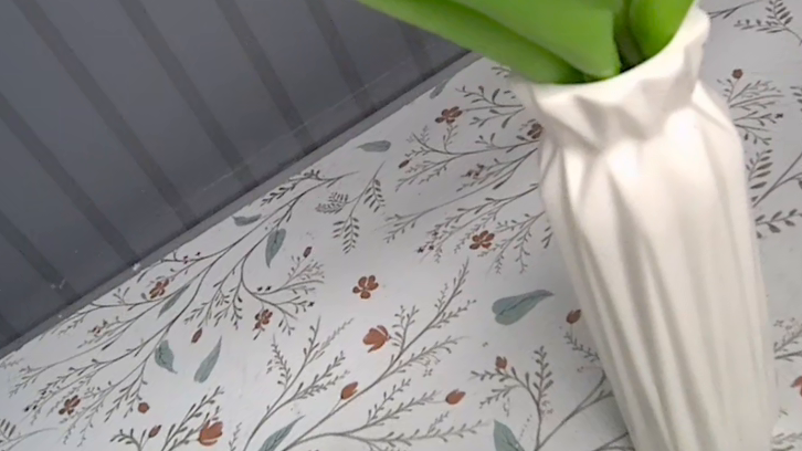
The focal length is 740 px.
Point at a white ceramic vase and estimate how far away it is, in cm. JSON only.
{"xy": [645, 155], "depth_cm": 19.8}
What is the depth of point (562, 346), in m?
0.356
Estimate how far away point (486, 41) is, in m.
0.175
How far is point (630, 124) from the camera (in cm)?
19.2
